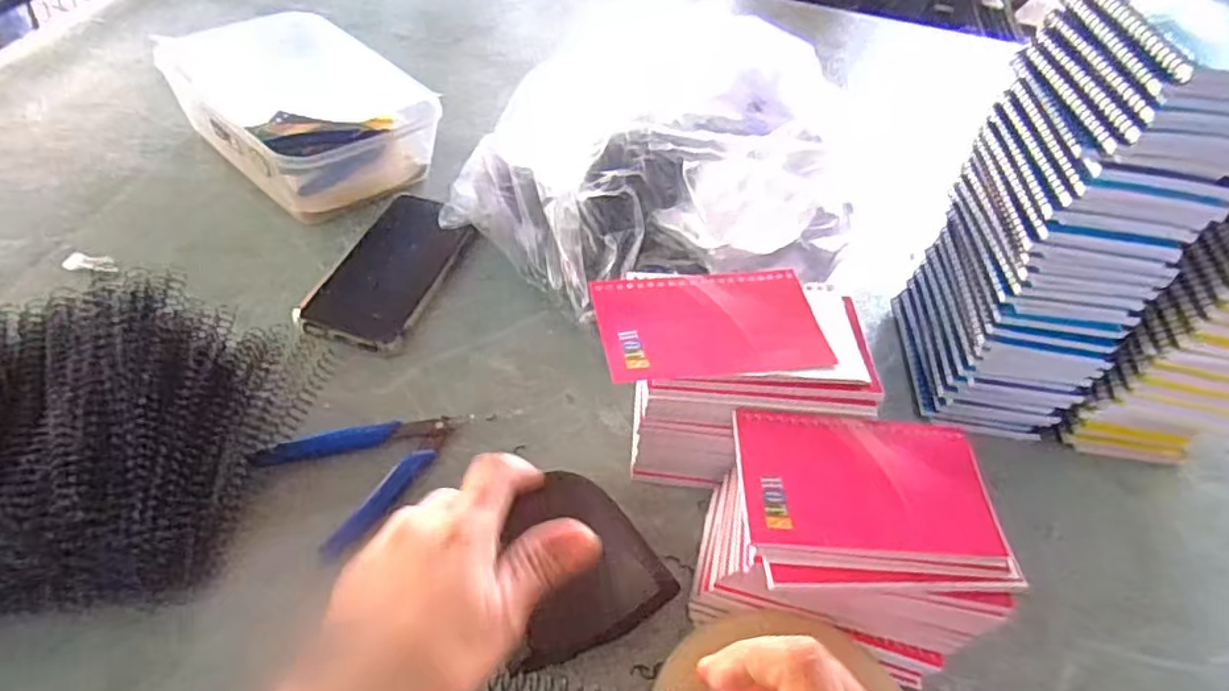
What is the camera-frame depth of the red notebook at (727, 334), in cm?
43.2
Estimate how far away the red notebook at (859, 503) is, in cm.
38.7
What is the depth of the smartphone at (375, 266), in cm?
58.6
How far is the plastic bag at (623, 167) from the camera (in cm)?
60.7
